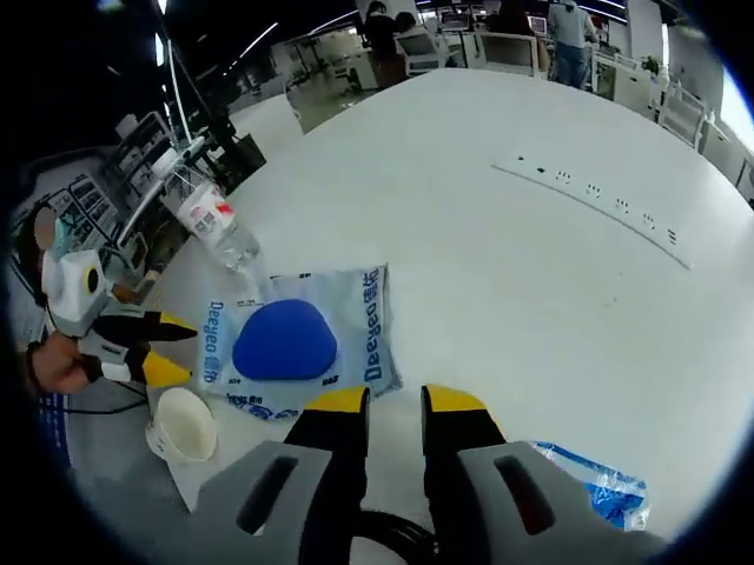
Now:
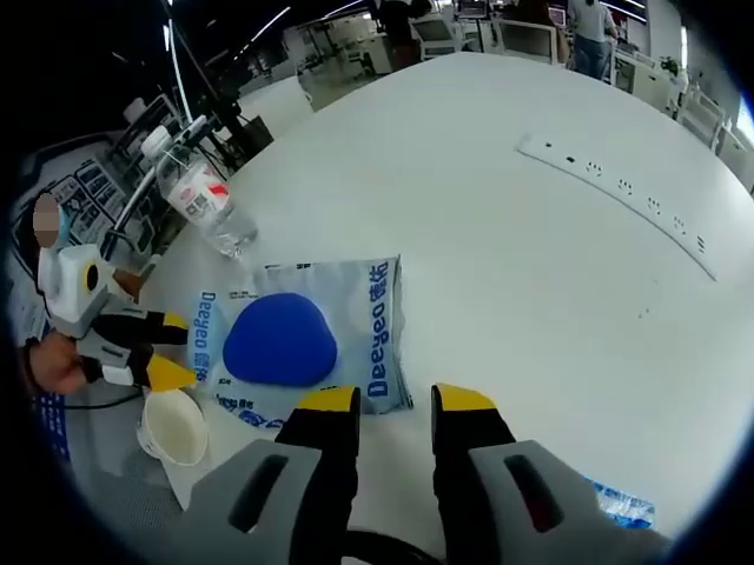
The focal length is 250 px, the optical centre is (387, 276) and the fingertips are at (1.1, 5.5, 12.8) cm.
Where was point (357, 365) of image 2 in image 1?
[355, 356]
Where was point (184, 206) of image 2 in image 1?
[193, 223]
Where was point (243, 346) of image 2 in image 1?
[251, 348]
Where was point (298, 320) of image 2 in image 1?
[301, 322]
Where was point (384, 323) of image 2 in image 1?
[377, 319]
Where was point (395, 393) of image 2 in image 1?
[388, 375]
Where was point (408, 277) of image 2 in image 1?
[395, 279]
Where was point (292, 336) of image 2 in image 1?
[297, 335]
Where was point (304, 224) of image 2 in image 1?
[302, 239]
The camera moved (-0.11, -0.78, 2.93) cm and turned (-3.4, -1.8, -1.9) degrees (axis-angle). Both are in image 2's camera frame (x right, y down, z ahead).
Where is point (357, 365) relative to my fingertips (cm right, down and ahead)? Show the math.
In image 1: (355, 356)
Lens distortion: small
With the camera's turn undone = (355, 356) rotated by (3.4, 1.8, 1.9) degrees = (361, 339)
Shift in y = 339 - 365 = -26 px
Pixels from centre = 339 - 276 = 63 px
Depth = (focal length · move down - pixels from centre · move ahead) / shift = (250 · (-0.78) - 63 · 2.93) / (-26) = (-195 - 184.59) / (-26) = -379.59 / (-26) = 14.6 cm
Right of the camera ≈ -1.8 cm
Down from the camera ≈ 5.5 cm
Offset = (right, down, depth) - fingertips = (-1.8, 5.5, 14.6) - (1.1, 5.5, 12.8) = (-2.9, 0.0, 1.8) cm
If I closed now, would that point be between the fingertips? no
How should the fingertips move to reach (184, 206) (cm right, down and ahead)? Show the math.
In image 1: (193, 223)
Lens distortion: too large to triangulate
Depth ≈ 16.9 cm
Right of the camera ≈ -19.0 cm
Down from the camera ≈ -6.5 cm
Offset = (right, down, depth) - fingertips = (-19.0, -6.5, 16.9) - (1.1, 5.5, 12.8) = (-20.1, -12.0, 4.1) cm
If I closed now, would that point be between the fingertips? no
